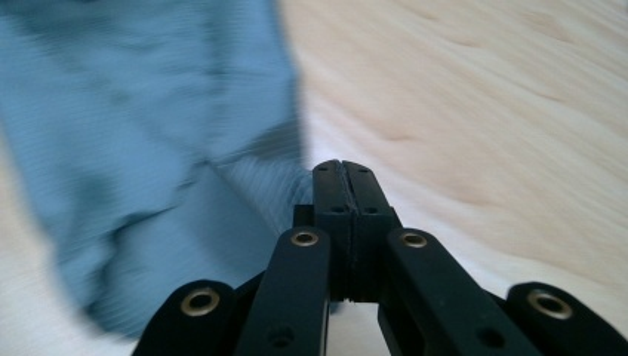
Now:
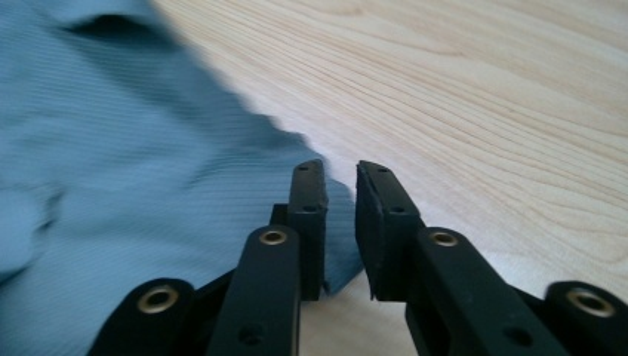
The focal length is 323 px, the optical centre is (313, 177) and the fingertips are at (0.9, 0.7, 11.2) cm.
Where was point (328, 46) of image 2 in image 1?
[447, 69]
